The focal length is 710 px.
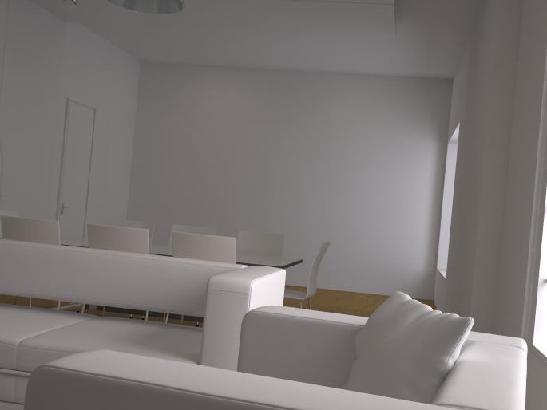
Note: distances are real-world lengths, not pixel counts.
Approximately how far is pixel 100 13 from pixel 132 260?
5.83 meters

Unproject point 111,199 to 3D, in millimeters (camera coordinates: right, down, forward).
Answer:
(-2582, -82, 11366)

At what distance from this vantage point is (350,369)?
6.02 feet

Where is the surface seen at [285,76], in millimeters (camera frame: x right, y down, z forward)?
(198, -2096, 11608)

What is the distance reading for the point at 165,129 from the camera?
11.9 m

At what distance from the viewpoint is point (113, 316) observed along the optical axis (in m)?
6.87

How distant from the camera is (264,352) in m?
1.99

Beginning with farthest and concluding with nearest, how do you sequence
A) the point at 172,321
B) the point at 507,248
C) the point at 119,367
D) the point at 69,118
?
1. the point at 69,118
2. the point at 172,321
3. the point at 507,248
4. the point at 119,367

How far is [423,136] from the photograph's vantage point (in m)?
11.2

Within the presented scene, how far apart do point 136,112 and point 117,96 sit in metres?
0.81

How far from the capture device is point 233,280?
2.75m

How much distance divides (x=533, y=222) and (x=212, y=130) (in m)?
8.34

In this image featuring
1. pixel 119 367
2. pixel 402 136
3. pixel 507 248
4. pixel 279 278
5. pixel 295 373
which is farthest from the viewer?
pixel 402 136

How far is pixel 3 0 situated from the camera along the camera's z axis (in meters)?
7.74

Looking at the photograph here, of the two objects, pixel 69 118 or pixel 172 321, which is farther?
pixel 69 118

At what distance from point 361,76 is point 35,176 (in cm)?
536

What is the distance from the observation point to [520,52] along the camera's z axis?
5.26 meters

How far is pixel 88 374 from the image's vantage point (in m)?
1.13

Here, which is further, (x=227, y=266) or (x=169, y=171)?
(x=169, y=171)

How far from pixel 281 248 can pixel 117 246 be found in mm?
2166

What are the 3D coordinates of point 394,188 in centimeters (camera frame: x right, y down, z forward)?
(192, -26, 1123)

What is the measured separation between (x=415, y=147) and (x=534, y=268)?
7437 mm

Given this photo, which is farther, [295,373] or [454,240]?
[454,240]
